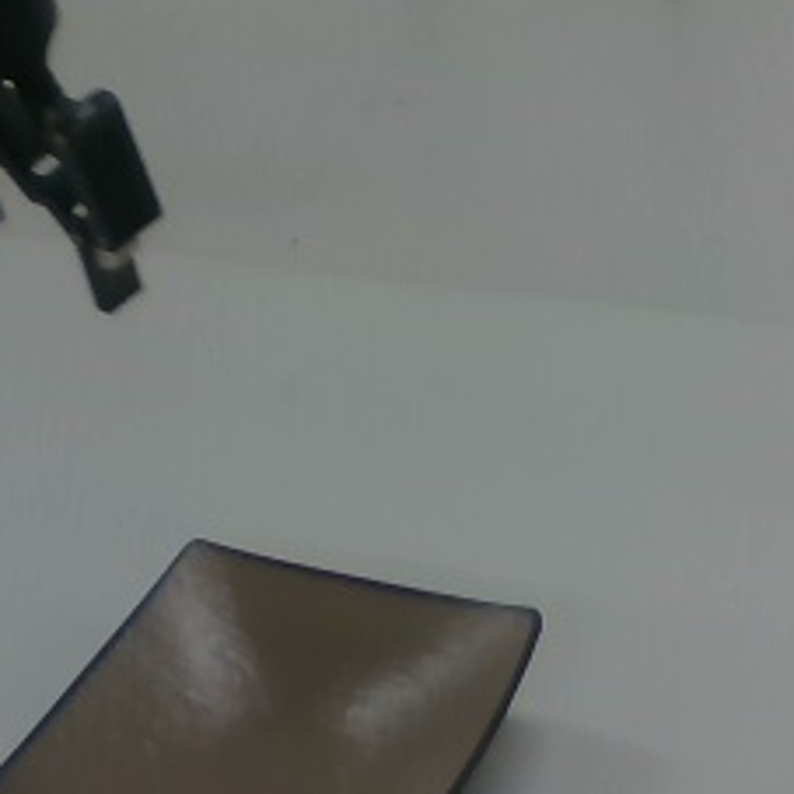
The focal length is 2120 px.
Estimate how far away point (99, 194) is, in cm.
80.8
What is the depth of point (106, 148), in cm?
80.6
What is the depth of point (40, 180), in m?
0.83
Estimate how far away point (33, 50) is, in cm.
80.5
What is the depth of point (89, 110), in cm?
79.7
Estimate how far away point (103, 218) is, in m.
0.81
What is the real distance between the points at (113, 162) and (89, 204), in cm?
1.9
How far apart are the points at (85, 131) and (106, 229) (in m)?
0.04
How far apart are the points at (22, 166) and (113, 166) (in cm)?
4.2
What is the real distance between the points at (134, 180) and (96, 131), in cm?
2.8
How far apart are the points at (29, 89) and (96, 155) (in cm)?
3.7
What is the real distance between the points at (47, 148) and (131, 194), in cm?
4.1
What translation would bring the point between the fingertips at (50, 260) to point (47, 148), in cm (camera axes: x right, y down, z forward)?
0.4, -4.1, -6.4
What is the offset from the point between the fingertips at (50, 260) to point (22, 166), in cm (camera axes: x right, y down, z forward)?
-0.5, -3.3, -7.5
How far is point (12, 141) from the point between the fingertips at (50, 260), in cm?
8.5
